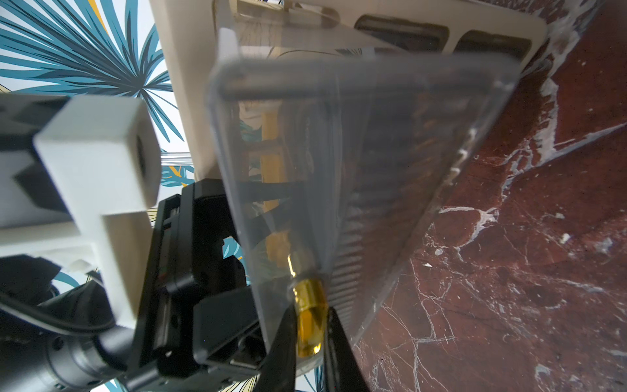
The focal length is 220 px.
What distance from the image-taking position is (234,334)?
92 mm

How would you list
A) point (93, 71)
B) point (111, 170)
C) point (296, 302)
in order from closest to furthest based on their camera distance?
point (111, 170)
point (296, 302)
point (93, 71)

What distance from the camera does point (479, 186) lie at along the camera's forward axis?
0.215 metres

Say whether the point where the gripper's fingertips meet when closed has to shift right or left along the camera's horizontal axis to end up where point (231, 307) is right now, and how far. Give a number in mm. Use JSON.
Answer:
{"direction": "left", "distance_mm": 34}

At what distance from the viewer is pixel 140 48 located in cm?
44.2

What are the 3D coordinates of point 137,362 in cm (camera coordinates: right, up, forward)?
(-6.9, -6.4, 8.9)

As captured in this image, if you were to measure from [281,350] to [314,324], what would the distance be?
0.018 m

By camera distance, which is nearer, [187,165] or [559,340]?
[559,340]

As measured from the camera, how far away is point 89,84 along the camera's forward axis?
49.4 cm

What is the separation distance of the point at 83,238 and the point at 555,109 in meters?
0.278

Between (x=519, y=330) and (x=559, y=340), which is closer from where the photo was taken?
(x=559, y=340)

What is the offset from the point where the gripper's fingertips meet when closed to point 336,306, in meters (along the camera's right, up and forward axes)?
(0.014, -0.002, 0.014)

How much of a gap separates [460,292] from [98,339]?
0.306 meters

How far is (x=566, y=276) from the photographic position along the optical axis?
0.159 m

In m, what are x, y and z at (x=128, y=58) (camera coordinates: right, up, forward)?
(-0.373, 0.260, 0.457)

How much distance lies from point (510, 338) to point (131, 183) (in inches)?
11.70

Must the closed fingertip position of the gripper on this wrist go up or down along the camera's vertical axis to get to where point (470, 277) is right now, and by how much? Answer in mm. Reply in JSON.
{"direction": "down", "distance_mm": 32}

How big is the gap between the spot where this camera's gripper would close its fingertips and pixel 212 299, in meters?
0.044

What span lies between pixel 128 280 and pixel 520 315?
0.282 m

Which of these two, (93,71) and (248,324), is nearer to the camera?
(248,324)

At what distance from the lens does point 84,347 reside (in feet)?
0.361

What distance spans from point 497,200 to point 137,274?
27.2 centimetres

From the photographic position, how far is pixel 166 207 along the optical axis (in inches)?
5.70

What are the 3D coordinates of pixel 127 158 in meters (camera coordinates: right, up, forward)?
(-0.053, 0.009, 0.064)

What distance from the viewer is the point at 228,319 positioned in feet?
0.310

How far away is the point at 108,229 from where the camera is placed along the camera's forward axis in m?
0.074

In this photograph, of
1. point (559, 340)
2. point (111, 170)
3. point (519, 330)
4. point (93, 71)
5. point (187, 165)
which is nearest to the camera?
point (111, 170)
